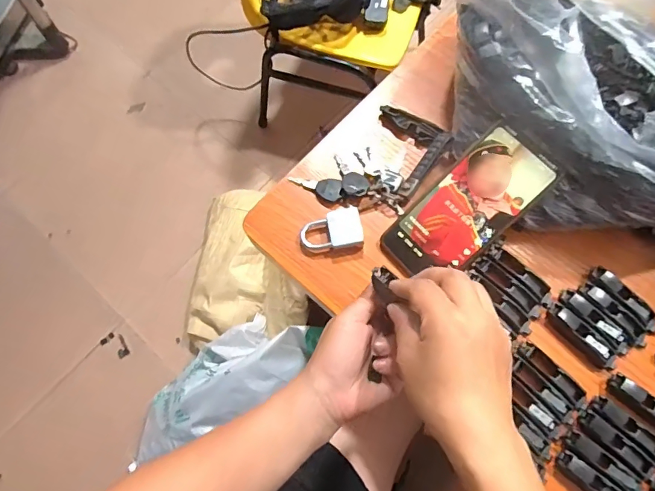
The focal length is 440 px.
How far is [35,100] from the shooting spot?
1.266 meters

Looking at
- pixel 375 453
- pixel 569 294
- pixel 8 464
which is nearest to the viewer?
pixel 569 294

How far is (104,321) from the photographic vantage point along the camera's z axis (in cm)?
104.2

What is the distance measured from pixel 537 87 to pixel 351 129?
7.43 inches

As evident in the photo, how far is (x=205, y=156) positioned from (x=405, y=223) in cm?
89.7

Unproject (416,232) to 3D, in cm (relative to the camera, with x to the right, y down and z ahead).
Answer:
(8.8, -1.2, 43.5)

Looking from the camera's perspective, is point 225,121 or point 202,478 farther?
point 225,121

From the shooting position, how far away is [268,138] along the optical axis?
3.896 feet

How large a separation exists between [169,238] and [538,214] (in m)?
0.952

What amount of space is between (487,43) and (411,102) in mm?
107

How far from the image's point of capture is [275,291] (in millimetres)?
889

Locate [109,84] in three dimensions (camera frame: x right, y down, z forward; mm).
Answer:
(-637, -473, 1290)

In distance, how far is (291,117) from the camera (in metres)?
1.179

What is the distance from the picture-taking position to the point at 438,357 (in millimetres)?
268

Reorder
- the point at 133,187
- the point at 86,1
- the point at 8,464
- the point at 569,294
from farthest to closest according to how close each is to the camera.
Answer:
the point at 86,1
the point at 133,187
the point at 8,464
the point at 569,294

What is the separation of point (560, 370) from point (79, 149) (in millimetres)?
1320

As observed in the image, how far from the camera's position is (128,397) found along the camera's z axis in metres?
0.985

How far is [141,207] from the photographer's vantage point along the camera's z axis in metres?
1.196

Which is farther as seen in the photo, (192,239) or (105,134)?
(105,134)

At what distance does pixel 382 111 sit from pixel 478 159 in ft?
0.429

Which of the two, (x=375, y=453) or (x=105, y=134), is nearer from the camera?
(x=375, y=453)

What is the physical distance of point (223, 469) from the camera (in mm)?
321

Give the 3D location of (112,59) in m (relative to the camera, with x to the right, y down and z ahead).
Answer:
(-0.627, -0.542, 1.283)
